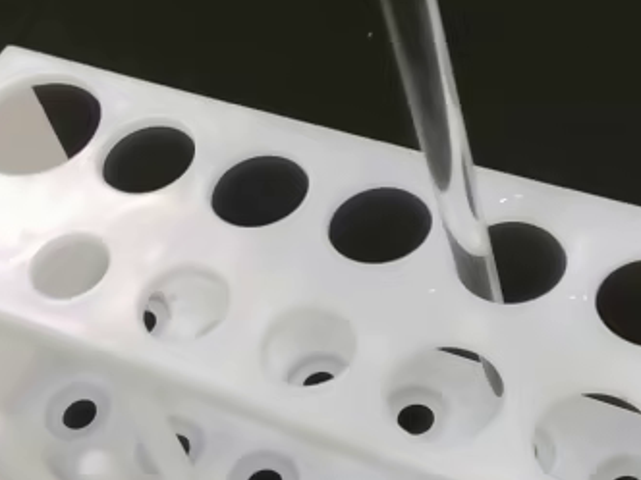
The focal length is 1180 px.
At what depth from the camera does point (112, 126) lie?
10.69 inches

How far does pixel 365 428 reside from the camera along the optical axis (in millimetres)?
214

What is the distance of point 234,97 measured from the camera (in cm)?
39.6

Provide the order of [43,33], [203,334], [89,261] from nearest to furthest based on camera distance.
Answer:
[203,334] → [89,261] → [43,33]

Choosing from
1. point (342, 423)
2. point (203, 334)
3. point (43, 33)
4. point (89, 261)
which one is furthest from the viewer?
point (43, 33)

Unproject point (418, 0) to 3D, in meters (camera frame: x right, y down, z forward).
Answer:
(0.014, -0.034, 0.171)

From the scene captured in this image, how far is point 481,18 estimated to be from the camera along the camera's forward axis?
1.318 feet

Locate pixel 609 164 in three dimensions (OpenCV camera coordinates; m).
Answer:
(0.086, -0.022, 0.355)

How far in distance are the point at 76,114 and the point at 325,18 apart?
0.462ft

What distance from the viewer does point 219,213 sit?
257mm

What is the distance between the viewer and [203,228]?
0.814 feet

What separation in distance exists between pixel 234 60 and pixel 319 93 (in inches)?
1.39

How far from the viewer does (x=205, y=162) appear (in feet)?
0.85

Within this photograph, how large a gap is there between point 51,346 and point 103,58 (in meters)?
0.20

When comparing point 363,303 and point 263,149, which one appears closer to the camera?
point 363,303

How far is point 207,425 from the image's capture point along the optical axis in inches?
12.35

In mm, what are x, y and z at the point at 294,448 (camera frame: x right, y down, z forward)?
(-7, 55, 306)

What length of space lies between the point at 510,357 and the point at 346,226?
5.4cm

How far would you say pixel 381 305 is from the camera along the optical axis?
229 millimetres

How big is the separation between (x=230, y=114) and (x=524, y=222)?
73 mm

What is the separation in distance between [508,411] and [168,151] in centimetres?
10.8

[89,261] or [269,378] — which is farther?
[89,261]

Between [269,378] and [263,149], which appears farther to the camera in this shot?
[263,149]
